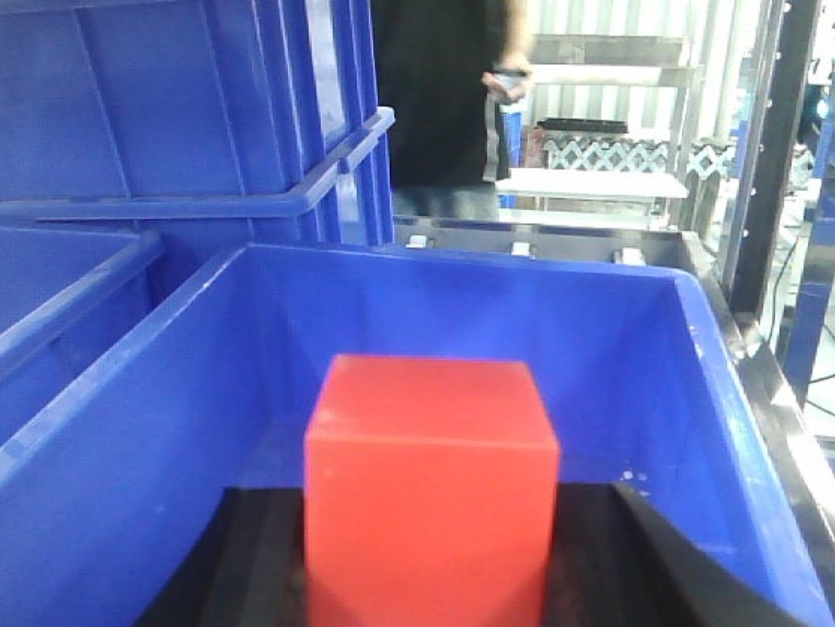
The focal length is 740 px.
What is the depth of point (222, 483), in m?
0.546
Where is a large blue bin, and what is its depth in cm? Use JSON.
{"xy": [224, 123], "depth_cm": 56.2}
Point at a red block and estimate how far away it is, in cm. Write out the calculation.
Location: (433, 453)
Edges: (305, 498), (553, 507)
Size in the image = sqrt((553 - 305)**2 + (507 - 498)**2) = 248 px
Real size ~ 3.5 cm
Depth = focal length * real size / size in the image = 740 * 3.5 / 248 = 10.4 cm
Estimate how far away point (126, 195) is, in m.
0.601
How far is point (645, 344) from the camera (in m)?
0.557
